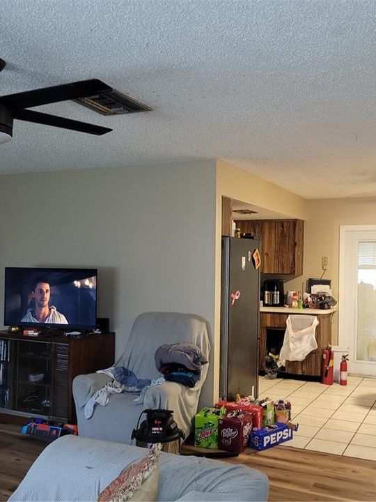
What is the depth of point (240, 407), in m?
4.117
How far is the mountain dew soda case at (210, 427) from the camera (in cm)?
395.9
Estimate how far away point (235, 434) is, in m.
3.906
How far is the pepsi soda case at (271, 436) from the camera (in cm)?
403.1
